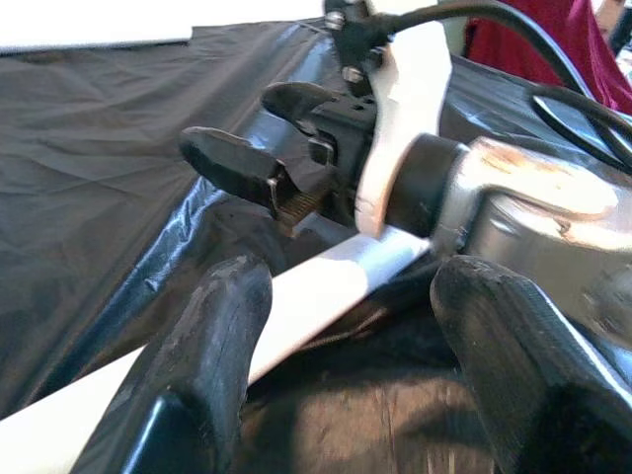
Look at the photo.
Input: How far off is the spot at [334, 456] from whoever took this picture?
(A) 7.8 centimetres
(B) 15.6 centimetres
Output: B
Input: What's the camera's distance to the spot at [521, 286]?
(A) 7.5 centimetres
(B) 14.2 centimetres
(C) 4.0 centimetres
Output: A
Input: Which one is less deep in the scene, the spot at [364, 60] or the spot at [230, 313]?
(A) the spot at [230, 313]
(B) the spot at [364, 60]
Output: A
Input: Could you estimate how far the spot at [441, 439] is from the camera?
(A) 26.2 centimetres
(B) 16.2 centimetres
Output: B
